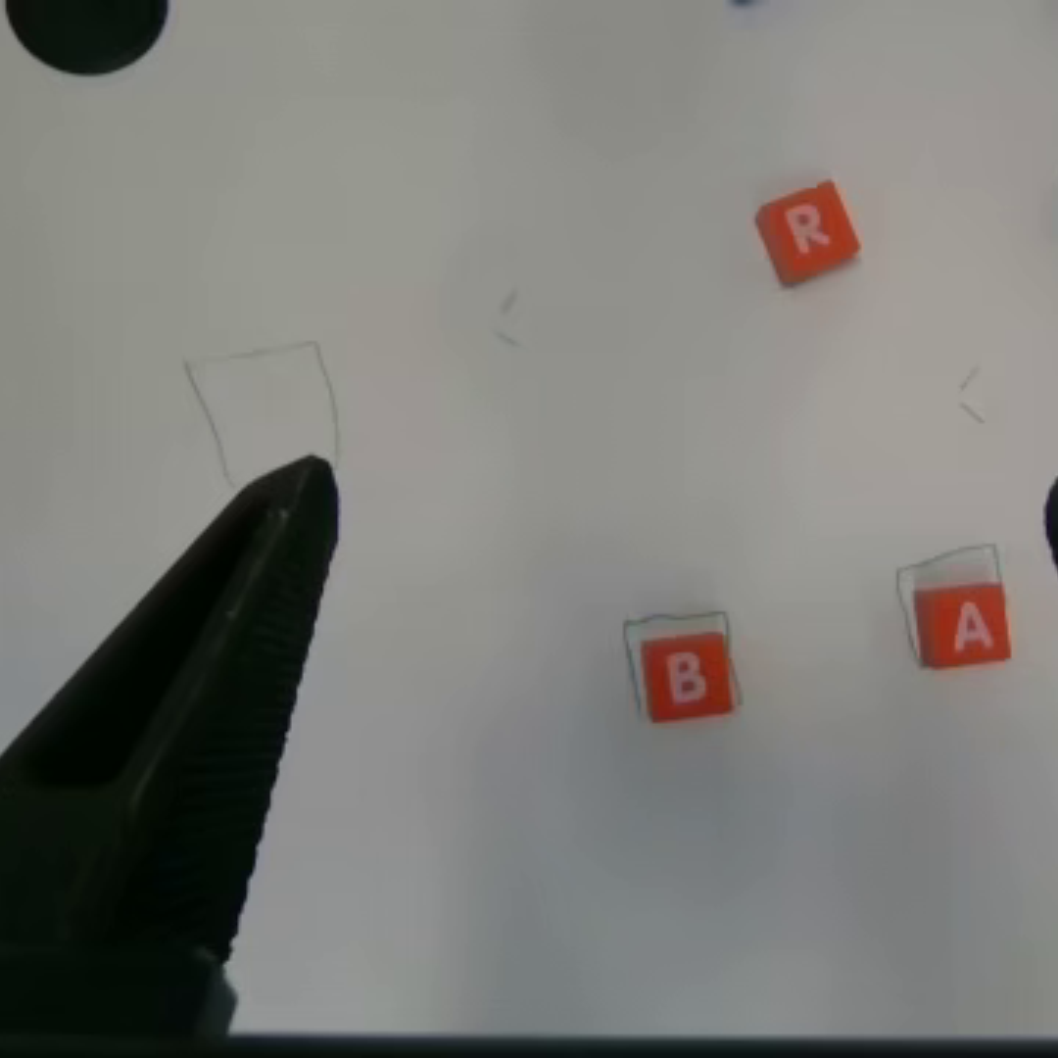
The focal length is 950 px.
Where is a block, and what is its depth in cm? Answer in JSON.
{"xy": [809, 236], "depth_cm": 35.9}
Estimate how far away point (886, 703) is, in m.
0.368
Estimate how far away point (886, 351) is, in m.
0.376
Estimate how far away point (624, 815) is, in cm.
35.7
